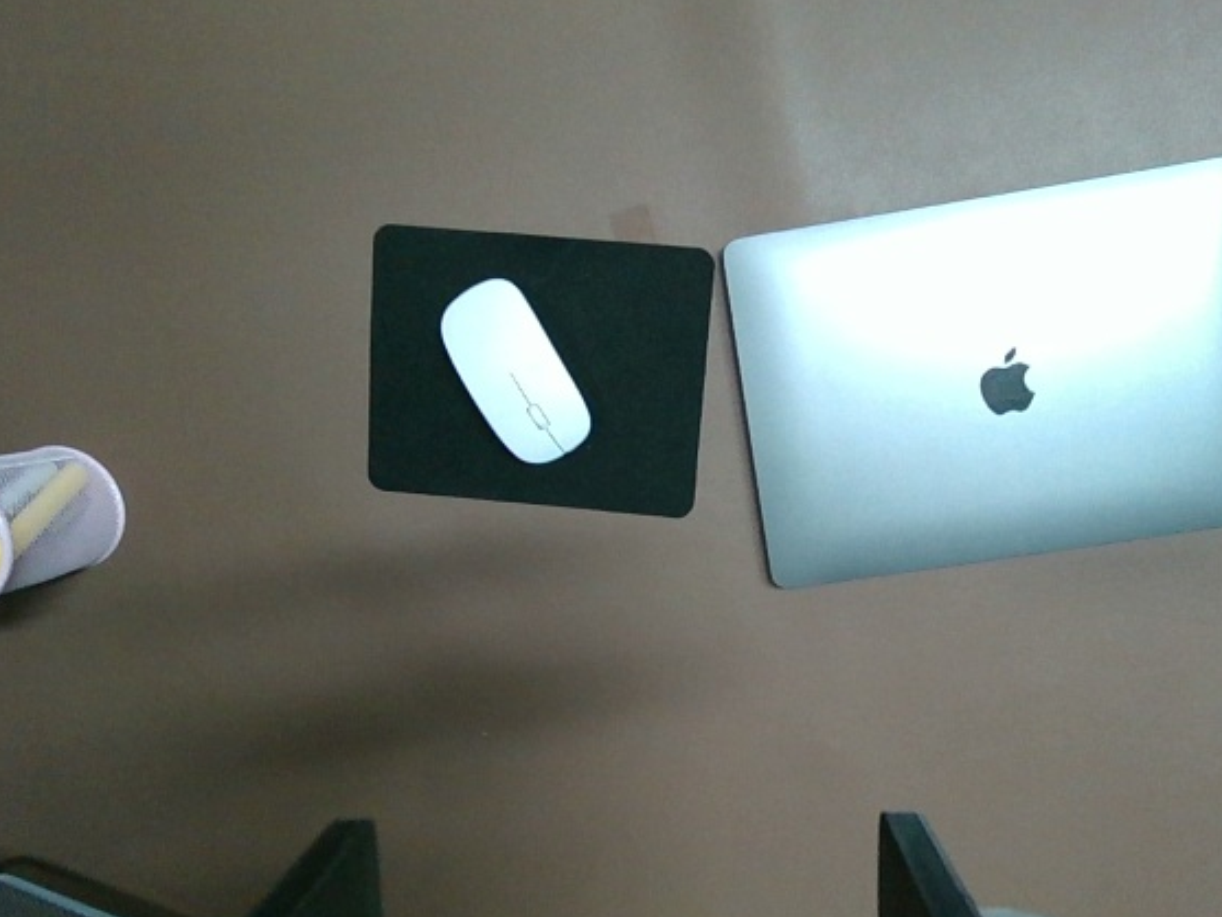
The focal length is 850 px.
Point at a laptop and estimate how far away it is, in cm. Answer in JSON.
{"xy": [1014, 374], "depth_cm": 49.6}
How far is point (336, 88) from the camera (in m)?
0.496
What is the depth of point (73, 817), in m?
0.588
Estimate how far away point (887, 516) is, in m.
0.515
